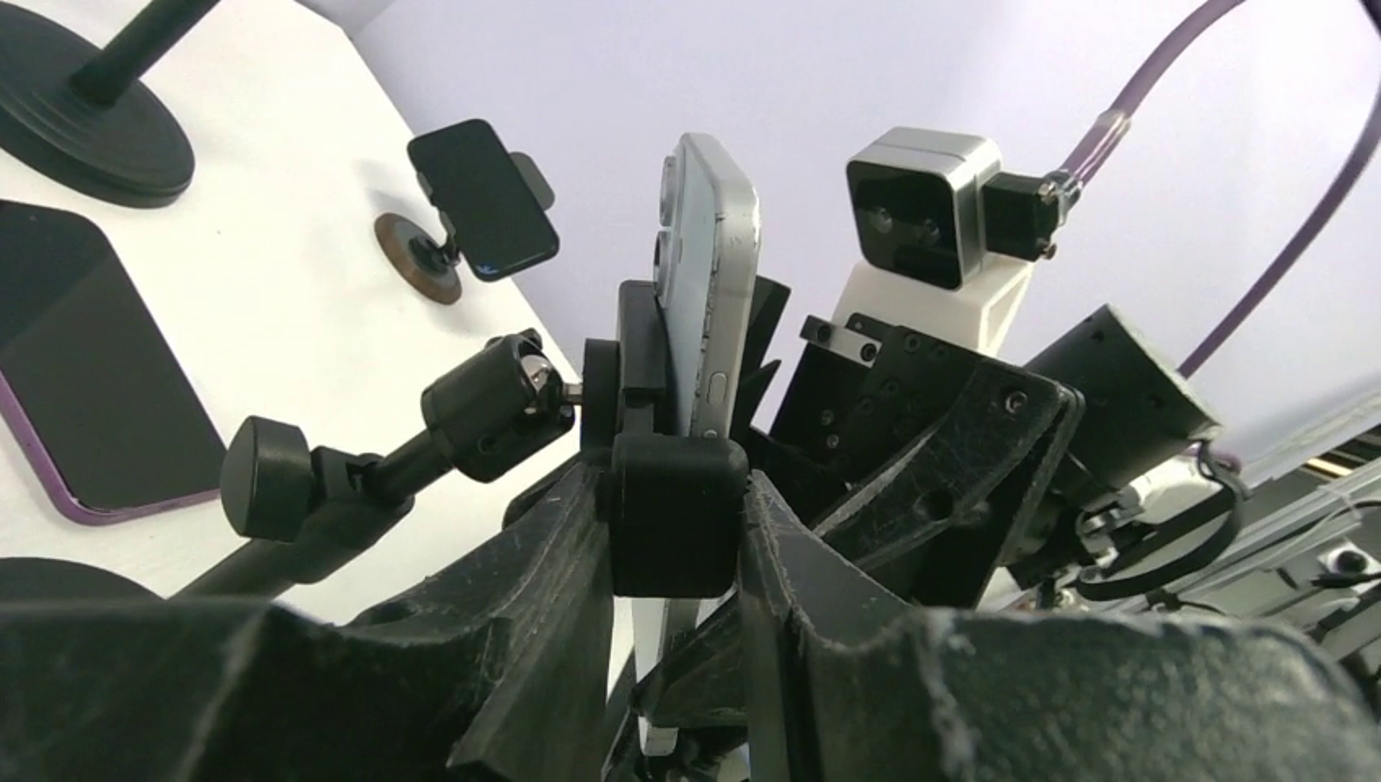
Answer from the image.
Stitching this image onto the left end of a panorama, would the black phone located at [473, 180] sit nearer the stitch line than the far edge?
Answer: No
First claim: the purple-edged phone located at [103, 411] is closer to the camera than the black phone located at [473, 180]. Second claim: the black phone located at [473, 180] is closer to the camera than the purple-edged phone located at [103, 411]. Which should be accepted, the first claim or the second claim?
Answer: The first claim
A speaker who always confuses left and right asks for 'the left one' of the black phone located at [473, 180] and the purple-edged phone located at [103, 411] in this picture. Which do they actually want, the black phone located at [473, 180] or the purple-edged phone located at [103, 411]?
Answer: The black phone
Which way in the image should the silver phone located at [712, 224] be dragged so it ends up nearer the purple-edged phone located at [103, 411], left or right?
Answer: Left
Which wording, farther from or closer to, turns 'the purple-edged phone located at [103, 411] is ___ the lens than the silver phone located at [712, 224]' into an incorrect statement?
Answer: Closer to
